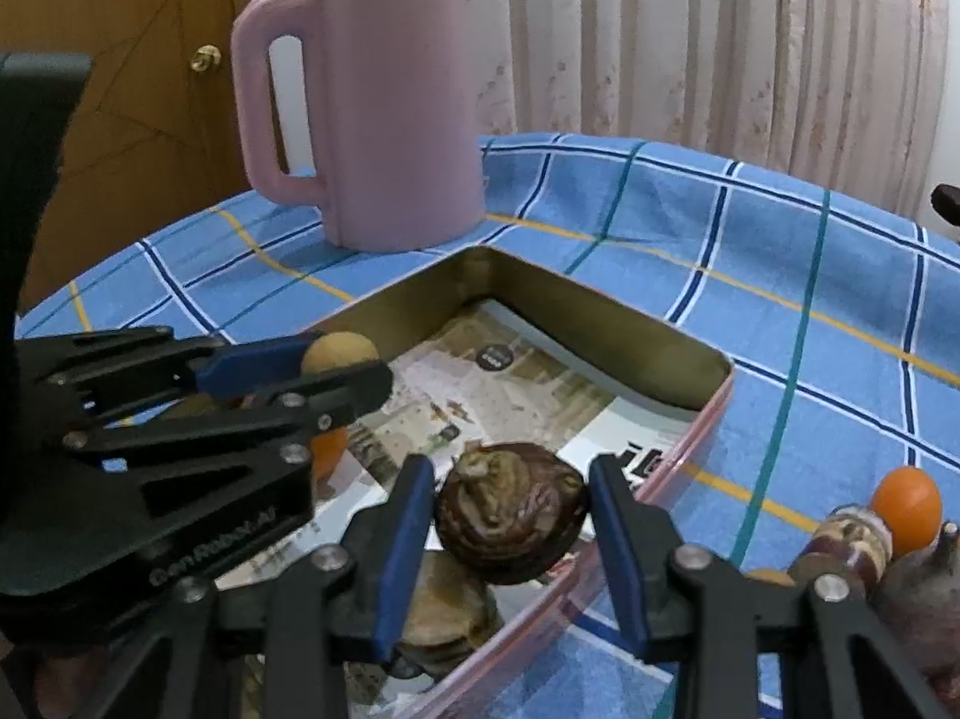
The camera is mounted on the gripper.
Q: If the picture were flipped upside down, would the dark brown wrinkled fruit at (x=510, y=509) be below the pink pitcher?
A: No.
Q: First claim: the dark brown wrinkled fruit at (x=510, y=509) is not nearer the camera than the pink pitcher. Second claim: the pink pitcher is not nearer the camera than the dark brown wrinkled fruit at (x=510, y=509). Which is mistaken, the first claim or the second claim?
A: The first claim.
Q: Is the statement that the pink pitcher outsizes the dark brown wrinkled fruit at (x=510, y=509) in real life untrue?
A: No.
